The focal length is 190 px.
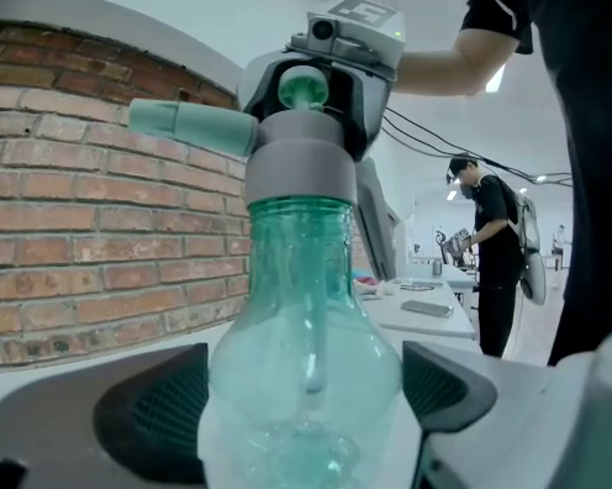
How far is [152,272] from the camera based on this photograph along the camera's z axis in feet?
1.096

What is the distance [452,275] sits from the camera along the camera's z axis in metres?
1.149

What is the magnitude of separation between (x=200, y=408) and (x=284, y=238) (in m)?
0.090

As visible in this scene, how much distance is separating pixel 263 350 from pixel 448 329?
497 millimetres

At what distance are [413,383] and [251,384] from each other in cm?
6.9

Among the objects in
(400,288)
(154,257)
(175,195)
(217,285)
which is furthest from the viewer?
(400,288)

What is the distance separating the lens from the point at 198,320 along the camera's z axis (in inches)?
16.10

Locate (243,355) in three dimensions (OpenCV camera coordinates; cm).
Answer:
(-2.4, 4.1, 6.1)

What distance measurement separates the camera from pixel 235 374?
59mm

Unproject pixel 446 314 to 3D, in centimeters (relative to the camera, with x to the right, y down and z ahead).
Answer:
(39.5, 19.3, 42.6)

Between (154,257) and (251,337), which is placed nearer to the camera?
(251,337)

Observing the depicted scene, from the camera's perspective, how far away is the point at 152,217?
0.341 m

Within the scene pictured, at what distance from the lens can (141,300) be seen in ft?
1.004

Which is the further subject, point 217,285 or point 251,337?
point 217,285

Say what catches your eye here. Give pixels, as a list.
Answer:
- clear green spray bottle (305, 371)

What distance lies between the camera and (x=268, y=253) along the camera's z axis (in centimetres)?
7.2

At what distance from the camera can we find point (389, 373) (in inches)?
2.42

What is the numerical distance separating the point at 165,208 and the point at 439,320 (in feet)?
2.430
